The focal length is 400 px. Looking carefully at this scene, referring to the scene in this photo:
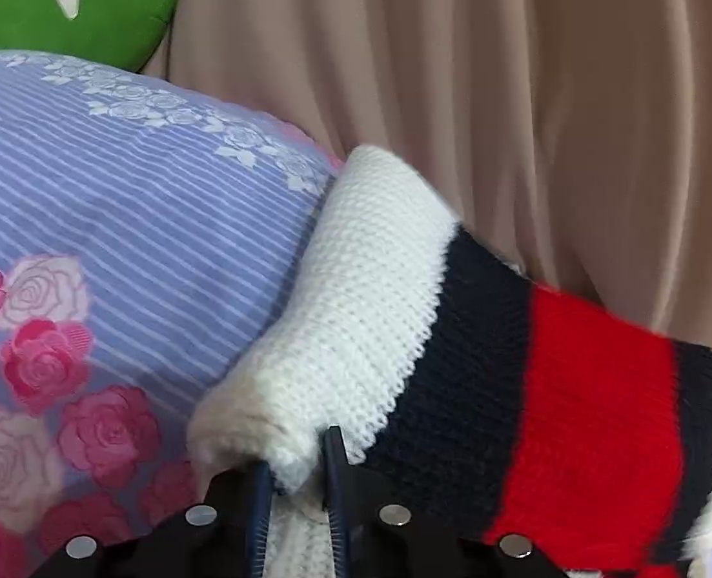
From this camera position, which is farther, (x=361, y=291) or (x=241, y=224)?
(x=241, y=224)

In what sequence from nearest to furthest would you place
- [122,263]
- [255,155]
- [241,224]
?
[122,263] < [241,224] < [255,155]

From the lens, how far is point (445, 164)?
319 mm

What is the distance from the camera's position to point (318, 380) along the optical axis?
10.9 centimetres

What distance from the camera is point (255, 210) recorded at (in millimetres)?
171

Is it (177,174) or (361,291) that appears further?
(177,174)

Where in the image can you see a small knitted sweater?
(544,382)

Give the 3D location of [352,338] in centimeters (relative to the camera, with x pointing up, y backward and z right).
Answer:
(-1.5, -12.4, -0.1)

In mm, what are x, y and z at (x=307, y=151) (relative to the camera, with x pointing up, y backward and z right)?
(87, -239, -28)

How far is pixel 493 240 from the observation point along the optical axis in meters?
0.354

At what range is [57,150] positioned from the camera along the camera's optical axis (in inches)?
5.49

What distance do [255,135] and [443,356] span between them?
0.511 feet

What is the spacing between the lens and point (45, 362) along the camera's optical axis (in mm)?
93

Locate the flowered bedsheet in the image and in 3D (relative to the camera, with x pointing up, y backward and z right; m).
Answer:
(40, 228), at (0.028, -0.115, -0.118)

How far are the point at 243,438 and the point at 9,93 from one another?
24.1 cm

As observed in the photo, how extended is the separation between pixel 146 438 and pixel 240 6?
323 millimetres

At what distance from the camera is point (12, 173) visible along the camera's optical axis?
0.397ft

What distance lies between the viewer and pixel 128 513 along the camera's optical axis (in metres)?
0.085

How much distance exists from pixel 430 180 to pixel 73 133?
0.272 meters
